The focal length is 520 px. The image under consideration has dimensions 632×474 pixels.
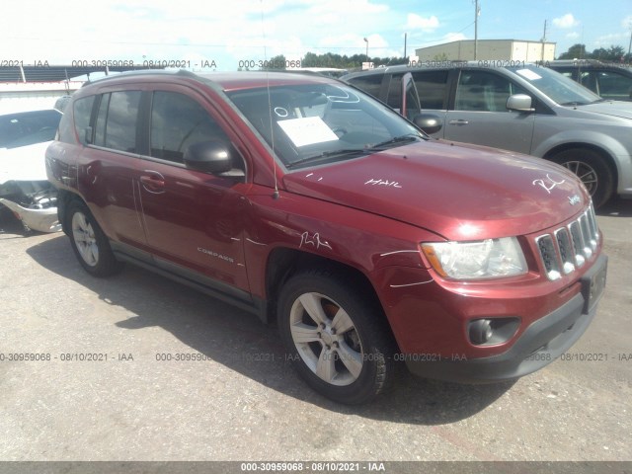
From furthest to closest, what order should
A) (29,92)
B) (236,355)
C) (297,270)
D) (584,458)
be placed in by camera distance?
1. (29,92)
2. (236,355)
3. (297,270)
4. (584,458)

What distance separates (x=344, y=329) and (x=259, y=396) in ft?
2.37

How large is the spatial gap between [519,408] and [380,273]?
118 centimetres

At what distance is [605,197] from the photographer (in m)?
6.07

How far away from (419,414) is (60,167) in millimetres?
3882

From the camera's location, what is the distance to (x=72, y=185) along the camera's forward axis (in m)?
4.70

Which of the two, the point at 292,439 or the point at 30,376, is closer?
the point at 292,439

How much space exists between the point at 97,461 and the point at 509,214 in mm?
2359

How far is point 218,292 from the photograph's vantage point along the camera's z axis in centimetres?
353

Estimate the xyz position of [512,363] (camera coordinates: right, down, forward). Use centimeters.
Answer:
(91, 59, 243)

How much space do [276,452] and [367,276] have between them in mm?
998

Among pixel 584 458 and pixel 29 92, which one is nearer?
pixel 584 458

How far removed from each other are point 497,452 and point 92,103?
4.17 metres

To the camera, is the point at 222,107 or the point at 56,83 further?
the point at 56,83

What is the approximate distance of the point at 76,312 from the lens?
4320 mm

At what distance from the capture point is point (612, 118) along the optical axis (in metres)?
5.97

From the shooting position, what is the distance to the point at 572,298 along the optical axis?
2602 millimetres

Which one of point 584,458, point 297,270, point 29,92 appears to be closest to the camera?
point 584,458

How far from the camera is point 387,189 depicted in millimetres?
2674

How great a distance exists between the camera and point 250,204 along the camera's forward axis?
3.04 m

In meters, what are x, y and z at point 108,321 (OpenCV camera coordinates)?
(-1.64, 0.67, 4.13)

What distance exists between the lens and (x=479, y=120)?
6.67 meters

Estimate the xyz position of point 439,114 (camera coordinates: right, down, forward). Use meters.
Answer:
(1.65, -1.64, 6.99)
